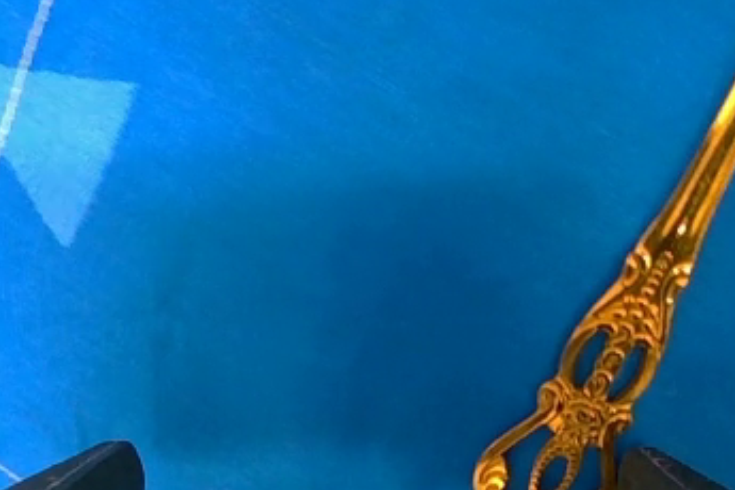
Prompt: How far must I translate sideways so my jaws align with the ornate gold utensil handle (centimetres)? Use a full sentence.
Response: The side offset from the fingertips to the ornate gold utensil handle works out to 3.5 cm right.

